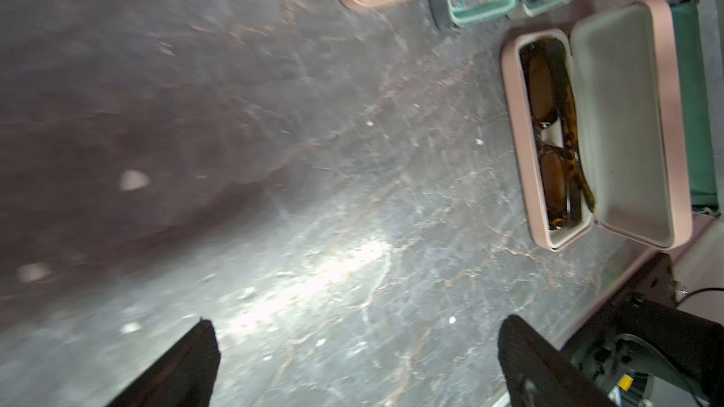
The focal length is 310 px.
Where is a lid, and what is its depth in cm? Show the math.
Location: (623, 72)
Endpoints: (616, 9), (642, 242)
Span in the image = √((642 − 616)² + (242 − 9)²) = 234 px
Actual span ≈ 16.6 cm
Distance = focal length × actual span / span in the image = 310 × 16.6 / 234 = 22.0 cm
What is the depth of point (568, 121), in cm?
24.5
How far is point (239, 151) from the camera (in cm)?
16.1
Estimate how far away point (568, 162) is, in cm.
25.2
